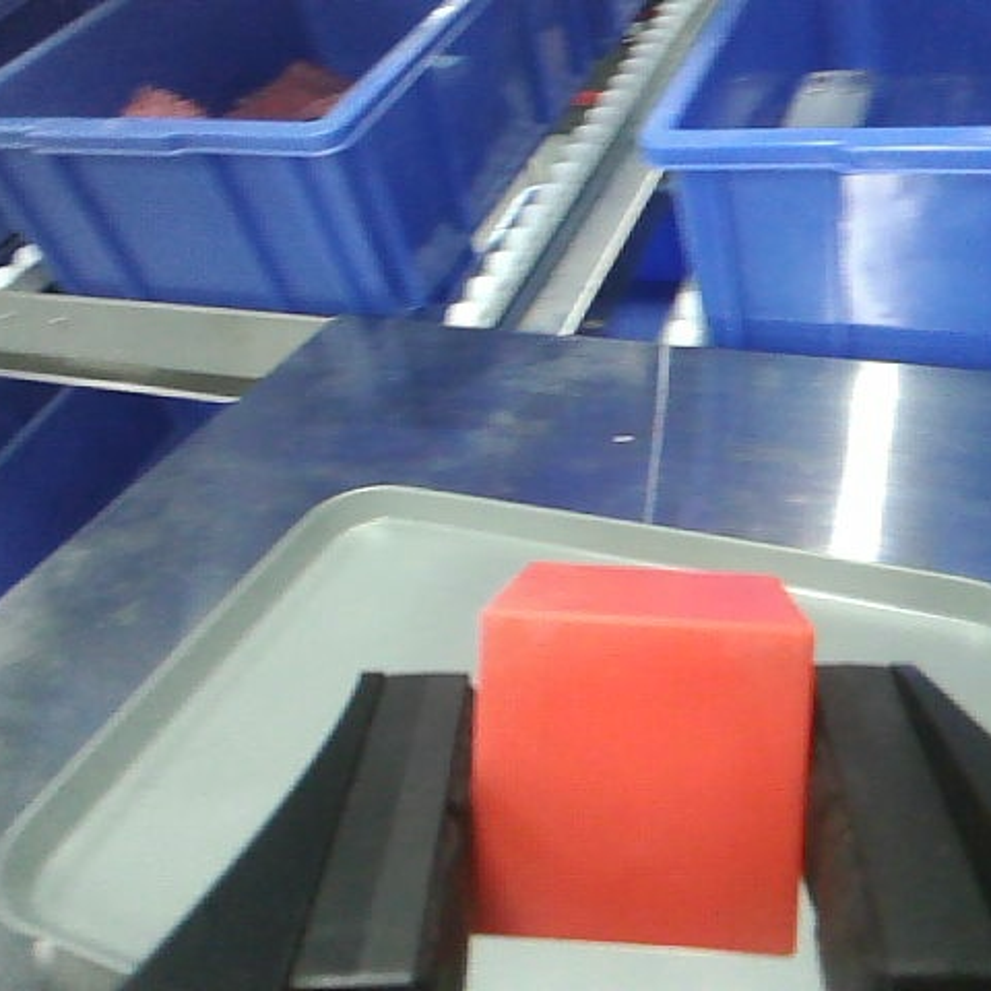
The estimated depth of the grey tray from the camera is 15.8 inches.
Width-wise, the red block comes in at 1.4 inches.
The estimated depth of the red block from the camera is 4.2 inches.
